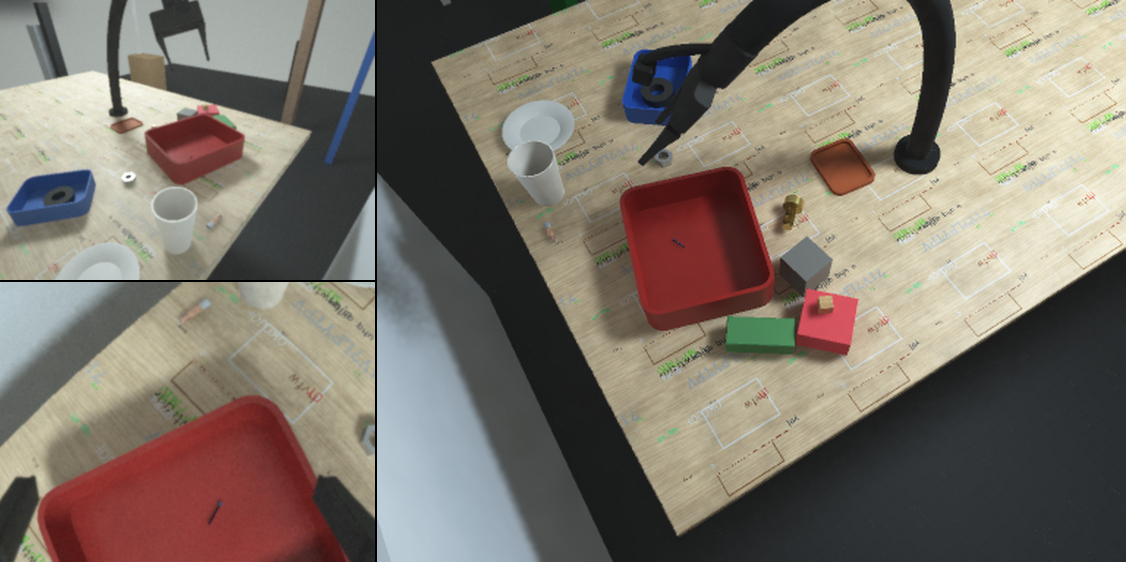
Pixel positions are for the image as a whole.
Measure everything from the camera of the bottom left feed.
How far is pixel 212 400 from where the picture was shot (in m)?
0.419

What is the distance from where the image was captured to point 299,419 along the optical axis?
40.3 cm

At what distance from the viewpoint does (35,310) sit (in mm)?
631

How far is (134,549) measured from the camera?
384 mm

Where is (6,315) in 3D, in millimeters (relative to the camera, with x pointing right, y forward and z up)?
(-323, 583, 196)

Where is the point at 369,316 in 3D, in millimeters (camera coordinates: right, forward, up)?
(239, 423, 136)

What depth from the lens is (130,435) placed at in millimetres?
419

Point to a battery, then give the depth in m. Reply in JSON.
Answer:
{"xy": [194, 311], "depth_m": 0.438}

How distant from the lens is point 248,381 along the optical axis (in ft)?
1.377

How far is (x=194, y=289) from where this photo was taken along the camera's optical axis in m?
0.457

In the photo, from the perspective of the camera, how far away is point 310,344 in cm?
42.2
